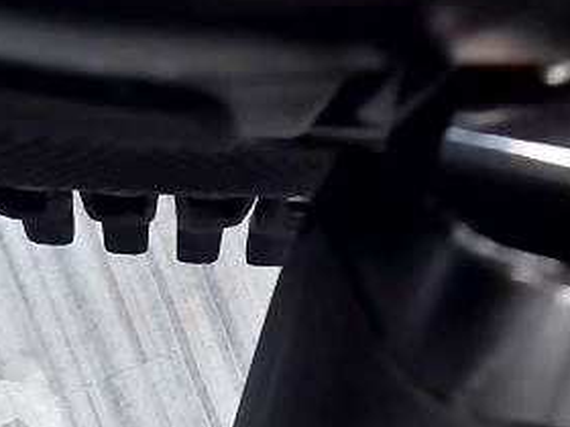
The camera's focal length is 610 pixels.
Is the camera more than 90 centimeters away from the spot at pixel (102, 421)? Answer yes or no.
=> no
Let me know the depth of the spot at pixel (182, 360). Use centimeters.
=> 58.5 centimeters
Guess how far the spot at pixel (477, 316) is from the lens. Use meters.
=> 0.042 meters
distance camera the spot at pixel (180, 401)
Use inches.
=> 22.5 inches
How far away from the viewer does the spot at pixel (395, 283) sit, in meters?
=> 0.045 meters
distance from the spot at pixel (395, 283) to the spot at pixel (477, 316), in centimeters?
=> 0.6 centimeters
